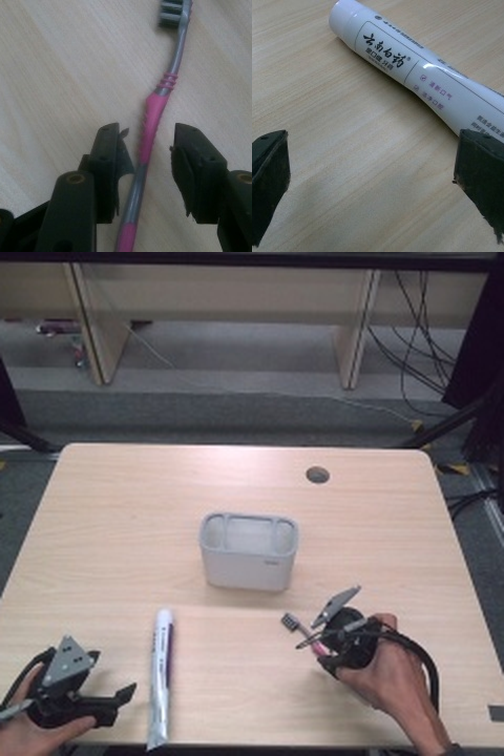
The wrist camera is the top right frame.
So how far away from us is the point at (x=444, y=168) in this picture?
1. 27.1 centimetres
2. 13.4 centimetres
2

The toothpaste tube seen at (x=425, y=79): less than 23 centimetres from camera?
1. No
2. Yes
2

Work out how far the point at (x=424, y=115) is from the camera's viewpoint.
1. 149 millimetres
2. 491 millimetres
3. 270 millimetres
1

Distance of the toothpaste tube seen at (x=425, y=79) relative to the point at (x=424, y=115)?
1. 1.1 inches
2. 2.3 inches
1

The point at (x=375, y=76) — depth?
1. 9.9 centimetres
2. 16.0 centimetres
2

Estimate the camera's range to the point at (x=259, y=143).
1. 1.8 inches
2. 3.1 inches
2

